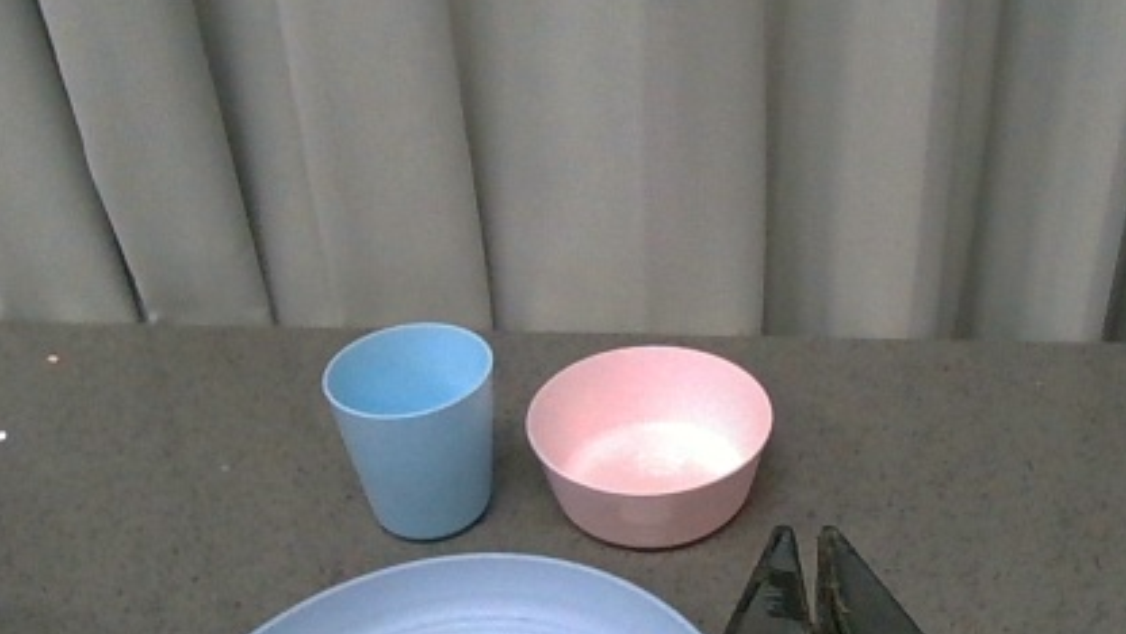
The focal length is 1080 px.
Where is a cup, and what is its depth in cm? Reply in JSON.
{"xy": [407, 391], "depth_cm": 52.7}
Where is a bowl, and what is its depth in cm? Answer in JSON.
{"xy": [648, 434], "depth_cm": 57.6}
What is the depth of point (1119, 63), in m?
0.58
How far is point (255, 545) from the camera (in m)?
0.52
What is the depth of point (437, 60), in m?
0.59
